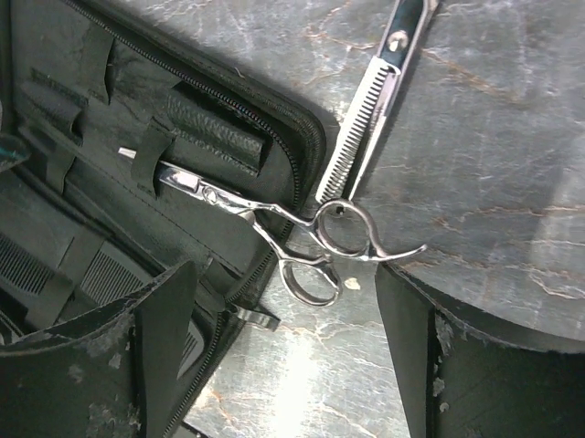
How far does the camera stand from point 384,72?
0.441 feet

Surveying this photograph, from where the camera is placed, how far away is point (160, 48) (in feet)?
0.550

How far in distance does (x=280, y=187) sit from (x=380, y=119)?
5.2 cm

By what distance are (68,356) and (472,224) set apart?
0.134m

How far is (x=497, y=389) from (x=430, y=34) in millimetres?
118

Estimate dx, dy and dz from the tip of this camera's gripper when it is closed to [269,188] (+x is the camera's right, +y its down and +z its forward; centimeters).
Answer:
(-0.8, -3.5, 1.5)

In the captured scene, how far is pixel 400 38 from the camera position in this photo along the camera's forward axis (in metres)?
0.130

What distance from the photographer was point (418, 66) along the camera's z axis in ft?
0.434

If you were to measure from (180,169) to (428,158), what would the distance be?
117 millimetres

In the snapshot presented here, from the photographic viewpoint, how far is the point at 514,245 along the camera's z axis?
0.133 m

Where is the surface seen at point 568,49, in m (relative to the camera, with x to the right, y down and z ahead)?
(0.088, -0.054, 0.112)

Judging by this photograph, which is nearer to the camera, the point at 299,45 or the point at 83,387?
the point at 83,387

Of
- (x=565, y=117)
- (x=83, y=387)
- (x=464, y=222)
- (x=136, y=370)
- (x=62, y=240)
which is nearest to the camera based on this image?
(x=83, y=387)

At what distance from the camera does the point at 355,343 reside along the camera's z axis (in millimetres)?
174

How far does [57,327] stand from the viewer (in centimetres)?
8.4

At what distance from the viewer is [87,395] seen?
6.8 cm

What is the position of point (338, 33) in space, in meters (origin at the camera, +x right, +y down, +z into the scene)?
(0.019, -0.075, 0.142)

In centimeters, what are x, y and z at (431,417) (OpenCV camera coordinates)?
(3.7, 5.1, 9.2)

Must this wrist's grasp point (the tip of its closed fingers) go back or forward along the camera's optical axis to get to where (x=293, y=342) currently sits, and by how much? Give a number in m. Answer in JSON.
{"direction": "forward", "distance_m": 0.041}

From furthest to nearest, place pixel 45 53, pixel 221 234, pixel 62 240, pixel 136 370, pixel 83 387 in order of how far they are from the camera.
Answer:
pixel 62 240 → pixel 45 53 → pixel 221 234 → pixel 136 370 → pixel 83 387

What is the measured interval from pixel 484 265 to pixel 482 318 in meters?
0.061

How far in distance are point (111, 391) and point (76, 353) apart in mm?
18

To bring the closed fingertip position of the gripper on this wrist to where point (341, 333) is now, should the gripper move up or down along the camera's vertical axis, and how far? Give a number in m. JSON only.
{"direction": "down", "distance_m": 0.035}

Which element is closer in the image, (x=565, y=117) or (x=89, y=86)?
(x=565, y=117)

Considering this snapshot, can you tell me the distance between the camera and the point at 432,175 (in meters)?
0.139

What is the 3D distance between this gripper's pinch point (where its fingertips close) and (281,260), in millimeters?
20

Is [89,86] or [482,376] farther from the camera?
[89,86]
